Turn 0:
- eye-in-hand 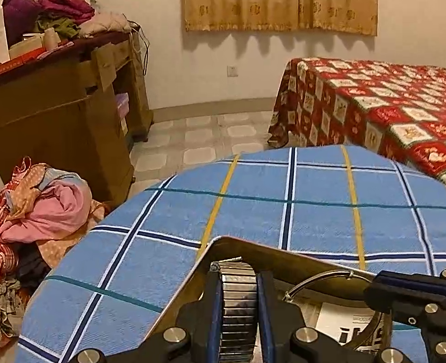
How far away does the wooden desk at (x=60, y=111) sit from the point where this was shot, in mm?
921 mm
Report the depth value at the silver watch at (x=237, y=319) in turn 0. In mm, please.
101 mm
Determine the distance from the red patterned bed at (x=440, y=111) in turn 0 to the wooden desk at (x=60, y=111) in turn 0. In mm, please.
1266 mm
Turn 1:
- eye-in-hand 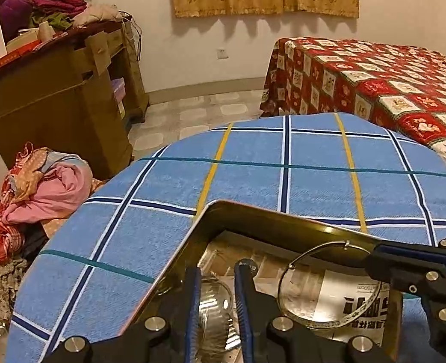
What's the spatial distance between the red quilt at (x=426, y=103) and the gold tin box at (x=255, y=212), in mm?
556 mm
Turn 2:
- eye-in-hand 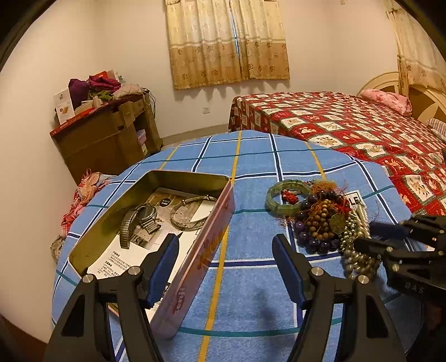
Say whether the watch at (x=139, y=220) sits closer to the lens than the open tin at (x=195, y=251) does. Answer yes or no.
no
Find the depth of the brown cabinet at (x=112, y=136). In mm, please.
905 mm
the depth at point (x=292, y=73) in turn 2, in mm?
1801 mm
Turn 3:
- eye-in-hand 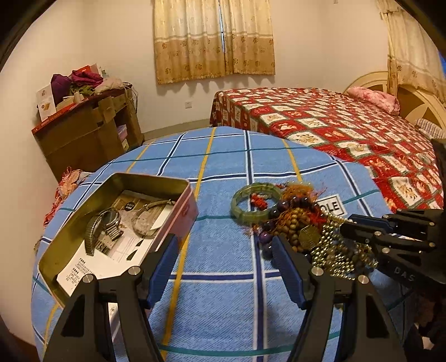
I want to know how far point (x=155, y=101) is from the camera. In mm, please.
1773 mm
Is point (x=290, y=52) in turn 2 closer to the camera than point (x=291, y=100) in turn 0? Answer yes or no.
no
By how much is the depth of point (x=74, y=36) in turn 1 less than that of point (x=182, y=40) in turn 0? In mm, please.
1126 mm
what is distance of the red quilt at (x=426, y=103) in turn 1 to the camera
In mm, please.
450 mm
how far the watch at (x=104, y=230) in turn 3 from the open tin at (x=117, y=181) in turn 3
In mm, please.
82 mm
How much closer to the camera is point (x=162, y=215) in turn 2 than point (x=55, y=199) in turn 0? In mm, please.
690 mm
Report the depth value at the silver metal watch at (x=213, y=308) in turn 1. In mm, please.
159 mm
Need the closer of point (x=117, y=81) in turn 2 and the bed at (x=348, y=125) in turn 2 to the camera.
the bed at (x=348, y=125) in turn 2
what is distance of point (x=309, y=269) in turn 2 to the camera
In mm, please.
74 mm
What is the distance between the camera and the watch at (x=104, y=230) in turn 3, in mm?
194 mm
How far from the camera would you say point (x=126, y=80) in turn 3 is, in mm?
1454 mm
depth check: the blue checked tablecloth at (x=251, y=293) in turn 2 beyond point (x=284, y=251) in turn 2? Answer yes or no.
yes
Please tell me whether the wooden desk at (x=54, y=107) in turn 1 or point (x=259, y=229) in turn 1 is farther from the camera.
the wooden desk at (x=54, y=107) in turn 1
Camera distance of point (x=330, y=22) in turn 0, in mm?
1751 mm
